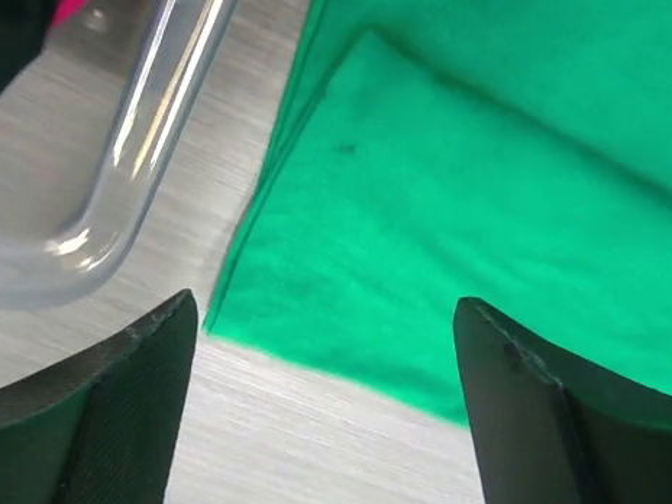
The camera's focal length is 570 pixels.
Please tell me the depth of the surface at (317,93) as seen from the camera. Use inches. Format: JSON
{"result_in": 8.0}
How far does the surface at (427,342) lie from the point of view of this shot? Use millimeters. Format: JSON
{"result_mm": 264}
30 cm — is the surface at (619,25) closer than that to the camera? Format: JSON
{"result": true}
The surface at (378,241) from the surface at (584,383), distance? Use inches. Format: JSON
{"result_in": 6.0}
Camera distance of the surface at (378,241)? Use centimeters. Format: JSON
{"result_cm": 23.5}
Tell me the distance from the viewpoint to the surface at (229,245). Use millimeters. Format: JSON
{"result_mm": 244}
